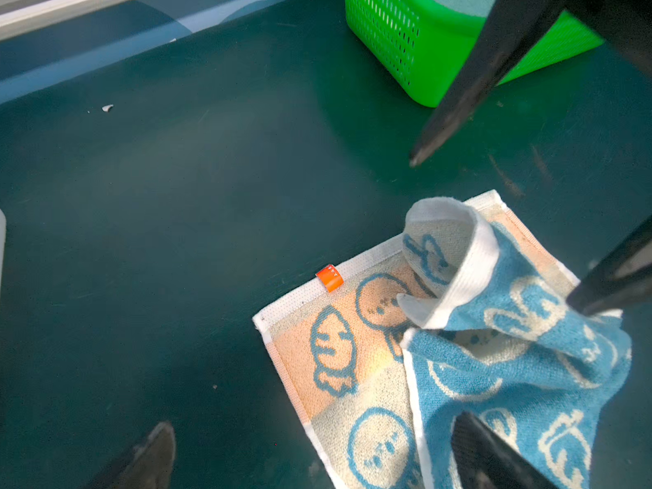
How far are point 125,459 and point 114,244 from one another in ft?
0.698

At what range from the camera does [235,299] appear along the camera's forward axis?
0.217 meters

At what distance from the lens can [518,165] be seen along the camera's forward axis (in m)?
0.305

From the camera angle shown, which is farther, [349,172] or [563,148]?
[563,148]

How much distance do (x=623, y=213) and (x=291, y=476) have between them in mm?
375

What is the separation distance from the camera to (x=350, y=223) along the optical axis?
0.257 metres

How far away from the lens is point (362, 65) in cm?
35.7

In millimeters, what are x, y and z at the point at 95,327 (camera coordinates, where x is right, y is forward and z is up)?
(-177, 198, -59)

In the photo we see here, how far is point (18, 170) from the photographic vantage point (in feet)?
0.829

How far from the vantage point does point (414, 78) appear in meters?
0.300

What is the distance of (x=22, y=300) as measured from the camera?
0.202 metres

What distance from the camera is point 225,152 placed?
0.282 metres

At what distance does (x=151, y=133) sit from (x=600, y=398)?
422mm

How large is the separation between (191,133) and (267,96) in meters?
0.094

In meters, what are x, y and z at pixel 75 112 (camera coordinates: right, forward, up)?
(-0.267, 0.289, 0.132)

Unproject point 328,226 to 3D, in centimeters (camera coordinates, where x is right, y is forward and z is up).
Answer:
(0.1, 25.3, 1.4)

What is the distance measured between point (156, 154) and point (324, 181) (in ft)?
0.559

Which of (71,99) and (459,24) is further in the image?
(71,99)

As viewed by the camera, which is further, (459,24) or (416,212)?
(459,24)

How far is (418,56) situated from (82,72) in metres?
0.371

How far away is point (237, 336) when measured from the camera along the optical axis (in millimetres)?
205

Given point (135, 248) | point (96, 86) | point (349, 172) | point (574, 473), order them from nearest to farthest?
point (574, 473)
point (135, 248)
point (349, 172)
point (96, 86)

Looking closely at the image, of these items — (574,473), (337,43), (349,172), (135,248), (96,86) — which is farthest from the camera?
(337,43)
